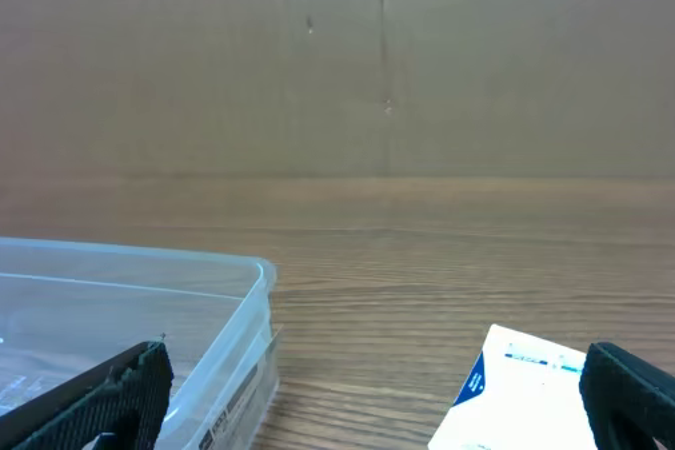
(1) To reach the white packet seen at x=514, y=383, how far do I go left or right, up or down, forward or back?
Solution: Right 8.7cm, then down 13.5cm, then forward 12.2cm.
